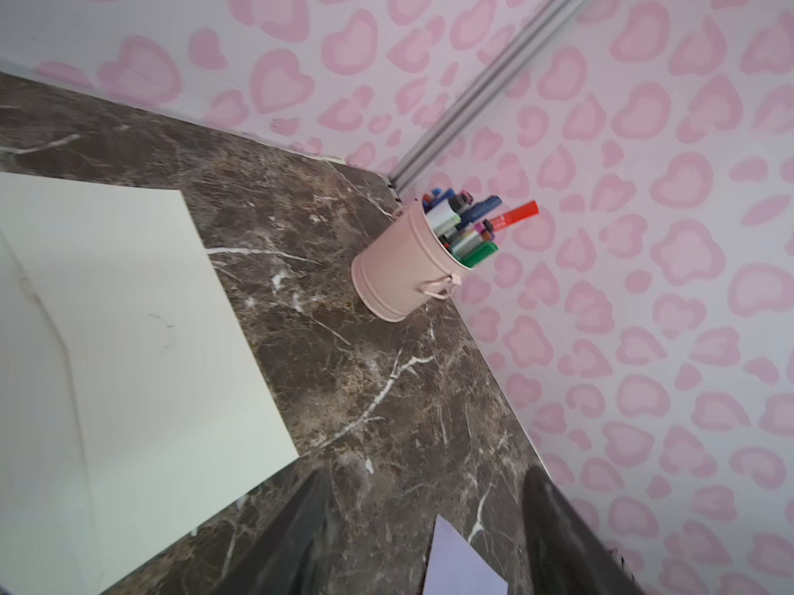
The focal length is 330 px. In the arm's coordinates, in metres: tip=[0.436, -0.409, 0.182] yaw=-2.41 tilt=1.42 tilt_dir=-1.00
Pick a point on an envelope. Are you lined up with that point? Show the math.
Envelope: pixel (122, 424)
Spot straight below the gripper: (182, 587)
Error right in the picture ≈ -0.063 m
Error up in the picture ≈ 0.057 m
Picture right, in the arm's axes = (cos(yaw), sin(yaw)) = (cos(-2.41), sin(-2.41)) = (-0.744, -0.668)
Picture up, in the arm's axes = (-sin(yaw), cos(yaw)) = (0.668, -0.744)
Move = error right × picture right + error up × picture up = -0.063 × (-0.744, -0.668) + 0.057 × (0.668, -0.744) = (0.085, 0.000) m
Target = tip + move = (0.436, -0.409) + (0.085, 0.000) = (0.521, -0.409) m
Length of the move = √(0.085² + 0.000²) = 0.085 m
Lined up (within 0.02 m)? 0.085 ≥ 0.02, so no
